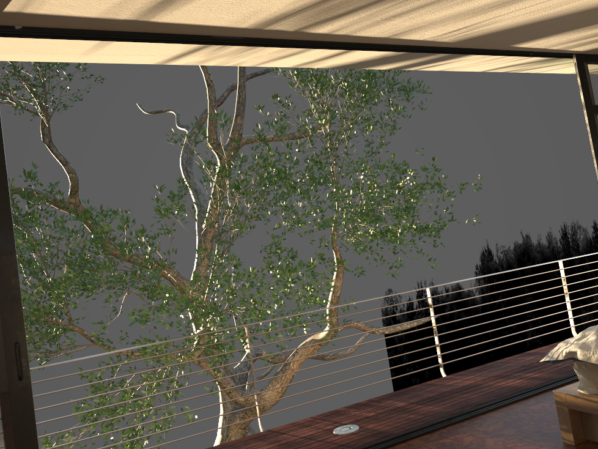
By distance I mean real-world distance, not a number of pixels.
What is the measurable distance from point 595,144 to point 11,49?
4133 millimetres

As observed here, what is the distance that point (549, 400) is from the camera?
3.45 metres

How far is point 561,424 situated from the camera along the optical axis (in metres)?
2.77

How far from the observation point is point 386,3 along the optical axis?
270 centimetres

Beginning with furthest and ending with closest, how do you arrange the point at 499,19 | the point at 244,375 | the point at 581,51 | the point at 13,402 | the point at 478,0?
the point at 244,375
the point at 581,51
the point at 499,19
the point at 478,0
the point at 13,402

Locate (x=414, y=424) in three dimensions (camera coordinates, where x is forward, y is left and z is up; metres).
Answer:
(3.45, -0.75, -1.29)

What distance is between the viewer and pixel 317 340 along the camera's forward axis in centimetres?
1076

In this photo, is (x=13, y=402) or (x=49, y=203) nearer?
(x=13, y=402)

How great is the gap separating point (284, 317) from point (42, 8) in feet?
8.37

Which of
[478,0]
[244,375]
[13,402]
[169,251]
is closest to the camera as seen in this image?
[13,402]

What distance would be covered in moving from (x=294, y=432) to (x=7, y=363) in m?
1.94

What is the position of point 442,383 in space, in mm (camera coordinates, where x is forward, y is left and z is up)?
(4320, -1161, -1292)

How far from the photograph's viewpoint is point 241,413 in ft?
37.0

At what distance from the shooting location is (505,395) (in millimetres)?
3710

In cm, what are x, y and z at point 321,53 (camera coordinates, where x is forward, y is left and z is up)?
(369, -16, 117)

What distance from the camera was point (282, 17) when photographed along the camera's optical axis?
9.28 ft

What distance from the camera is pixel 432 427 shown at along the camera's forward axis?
332cm

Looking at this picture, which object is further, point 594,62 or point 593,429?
point 594,62

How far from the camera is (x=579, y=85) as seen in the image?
4.21 m

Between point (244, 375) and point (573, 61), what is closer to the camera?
point (573, 61)

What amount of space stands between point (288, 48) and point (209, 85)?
7.86 meters

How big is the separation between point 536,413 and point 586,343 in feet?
2.81

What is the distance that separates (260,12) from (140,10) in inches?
22.4
